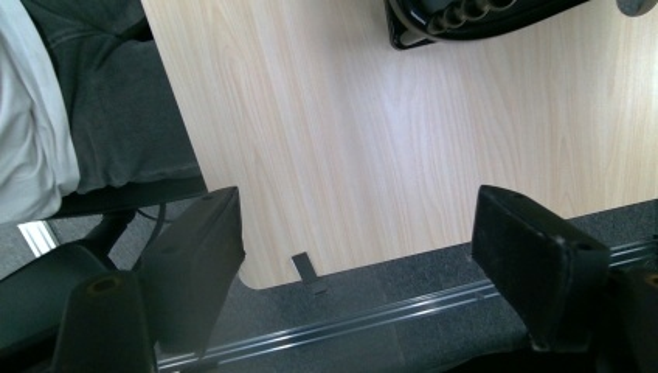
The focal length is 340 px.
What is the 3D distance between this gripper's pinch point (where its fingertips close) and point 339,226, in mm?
320

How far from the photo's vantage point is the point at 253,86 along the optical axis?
14.76 inches

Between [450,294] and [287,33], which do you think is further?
[450,294]

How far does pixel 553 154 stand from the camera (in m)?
0.405

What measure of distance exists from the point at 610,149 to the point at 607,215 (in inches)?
41.98

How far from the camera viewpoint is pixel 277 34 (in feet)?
1.179

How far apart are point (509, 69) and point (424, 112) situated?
0.341ft

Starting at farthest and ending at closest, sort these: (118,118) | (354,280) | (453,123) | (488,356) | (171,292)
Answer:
(488,356) > (354,280) > (118,118) > (453,123) > (171,292)

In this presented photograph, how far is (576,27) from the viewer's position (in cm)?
36.2

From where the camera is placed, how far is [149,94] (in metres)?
0.460

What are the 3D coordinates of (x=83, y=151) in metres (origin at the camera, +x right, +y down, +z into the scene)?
(-0.336, -0.047, 0.458)

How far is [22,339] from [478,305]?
1.307 meters

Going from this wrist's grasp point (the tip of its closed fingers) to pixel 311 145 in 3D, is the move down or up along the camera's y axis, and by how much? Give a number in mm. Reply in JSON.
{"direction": "up", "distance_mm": 54}

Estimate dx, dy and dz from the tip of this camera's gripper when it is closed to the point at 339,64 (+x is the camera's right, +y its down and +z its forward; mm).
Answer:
(3, -140, 258)

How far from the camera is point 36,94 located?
0.389m

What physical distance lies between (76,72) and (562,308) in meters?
0.550

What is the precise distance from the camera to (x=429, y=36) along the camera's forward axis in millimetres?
268

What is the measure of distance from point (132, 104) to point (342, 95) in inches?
11.49

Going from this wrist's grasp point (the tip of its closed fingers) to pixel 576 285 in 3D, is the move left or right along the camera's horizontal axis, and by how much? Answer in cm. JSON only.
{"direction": "right", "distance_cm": 4.0}

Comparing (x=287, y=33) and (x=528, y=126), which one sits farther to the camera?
(x=528, y=126)

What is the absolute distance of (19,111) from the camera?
14.78 inches

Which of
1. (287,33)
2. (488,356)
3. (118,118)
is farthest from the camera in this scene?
(488,356)

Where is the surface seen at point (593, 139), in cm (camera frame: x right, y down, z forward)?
(31.7, -5.6, 40.0)

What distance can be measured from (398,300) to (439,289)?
0.160m

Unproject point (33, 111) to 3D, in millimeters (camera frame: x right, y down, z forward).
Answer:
(-347, -88, 393)

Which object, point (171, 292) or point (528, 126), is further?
point (528, 126)

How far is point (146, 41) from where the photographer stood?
504mm
